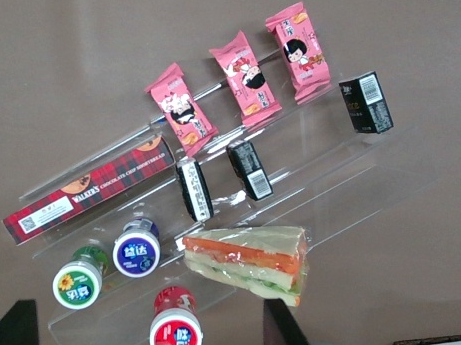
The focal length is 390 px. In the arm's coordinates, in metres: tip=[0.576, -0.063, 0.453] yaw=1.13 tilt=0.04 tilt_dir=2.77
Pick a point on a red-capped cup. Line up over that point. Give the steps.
Red-capped cup: pixel (176, 329)
Where the gripper would land: (174, 180)
Gap right in the image: about 0.002 m
Gap up in the image: about -0.133 m
Image right, in the arm's axes = (cos(yaw), sin(yaw)) = (cos(1.13), sin(1.13)) = (0.427, 0.904)
Image up, in the arm's axes = (-sin(yaw), cos(yaw)) = (-0.904, 0.427)
Move = gap right * image right + gap up * image up = 0.002 * (0.427, 0.904) + (-0.133) * (-0.904, 0.427) = (0.121, -0.055) m
New position = tip + move = (0.576, -0.063) + (0.121, -0.055) = (0.697, -0.118) m
Length of the move = sqrt(0.121^2 + (-0.055)^2) = 0.133 m
Lined up to begin with (within 0.02 m)? 0.133 >= 0.02, so no
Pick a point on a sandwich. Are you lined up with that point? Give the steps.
Sandwich: pixel (246, 263)
Where the gripper would land: (174, 180)
Gap right in the image: about 0.077 m
Gap up in the image: about -0.069 m
Image right, in the arm's axes = (cos(yaw), sin(yaw)) = (cos(1.13), sin(1.13)) = (0.427, 0.904)
Image up, in the arm's axes = (-sin(yaw), cos(yaw)) = (-0.904, 0.427)
Move = gap right * image right + gap up * image up = 0.077 * (0.427, 0.904) + (-0.069) * (-0.904, 0.427) = (0.095, 0.040) m
New position = tip + move = (0.576, -0.063) + (0.095, 0.040) = (0.671, -0.023) m
Length of the move = sqrt(0.095^2 + 0.040^2) = 0.103 m
Lined up (within 0.02 m)? 0.103 >= 0.02, so no
